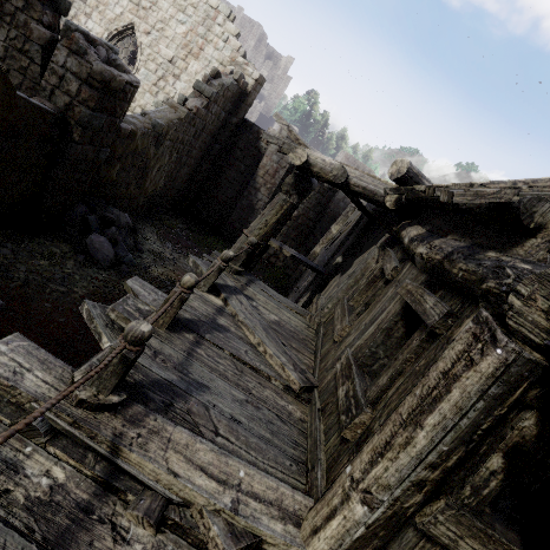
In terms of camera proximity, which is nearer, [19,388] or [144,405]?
[19,388]

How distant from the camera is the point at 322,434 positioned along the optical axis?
403 centimetres

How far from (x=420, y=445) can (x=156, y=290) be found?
3863 mm

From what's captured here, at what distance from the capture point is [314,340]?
22.3 feet

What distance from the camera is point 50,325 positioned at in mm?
7107

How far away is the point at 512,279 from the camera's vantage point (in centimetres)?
255

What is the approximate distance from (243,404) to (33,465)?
2008mm

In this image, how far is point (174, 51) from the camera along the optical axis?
58.1 ft

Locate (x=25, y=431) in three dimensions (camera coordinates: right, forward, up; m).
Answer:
(-1.78, 2.69, -1.11)

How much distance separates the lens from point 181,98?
14455mm

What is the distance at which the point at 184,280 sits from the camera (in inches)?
169

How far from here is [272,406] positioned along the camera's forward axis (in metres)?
4.32

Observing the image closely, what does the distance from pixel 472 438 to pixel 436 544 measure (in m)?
1.17

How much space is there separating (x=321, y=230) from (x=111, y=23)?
14.1m

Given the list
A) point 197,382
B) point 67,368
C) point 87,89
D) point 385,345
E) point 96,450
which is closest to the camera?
point 96,450

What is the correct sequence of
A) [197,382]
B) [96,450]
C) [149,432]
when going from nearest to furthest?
1. [96,450]
2. [149,432]
3. [197,382]

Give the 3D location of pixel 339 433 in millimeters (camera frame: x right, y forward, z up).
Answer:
(640, 3737, -1586)

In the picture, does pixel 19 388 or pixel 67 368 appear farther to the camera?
pixel 67 368

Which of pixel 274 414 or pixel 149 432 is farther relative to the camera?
pixel 274 414

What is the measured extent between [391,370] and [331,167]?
450 centimetres

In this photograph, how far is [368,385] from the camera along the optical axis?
393 centimetres

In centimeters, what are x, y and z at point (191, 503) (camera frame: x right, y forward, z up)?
(-61, 276, -168)

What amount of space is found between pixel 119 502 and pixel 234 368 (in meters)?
2.07
